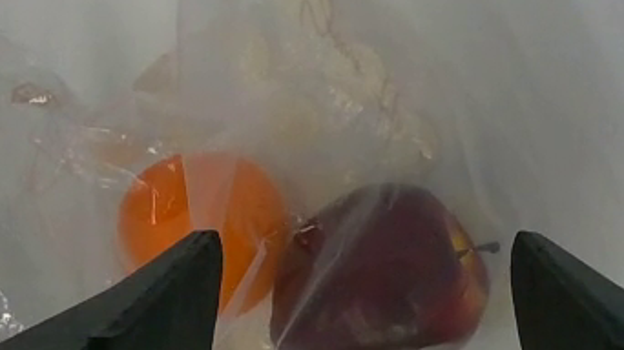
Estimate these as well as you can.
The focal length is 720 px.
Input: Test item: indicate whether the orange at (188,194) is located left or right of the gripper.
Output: Left
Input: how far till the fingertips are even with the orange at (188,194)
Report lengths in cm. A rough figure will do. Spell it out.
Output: Ten centimetres
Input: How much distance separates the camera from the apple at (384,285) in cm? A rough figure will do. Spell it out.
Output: Twenty-eight centimetres
